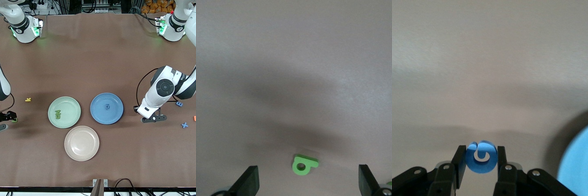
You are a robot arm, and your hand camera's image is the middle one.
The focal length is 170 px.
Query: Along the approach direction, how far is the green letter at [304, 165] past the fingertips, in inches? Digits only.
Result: 2.4
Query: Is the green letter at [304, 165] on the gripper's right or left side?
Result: left
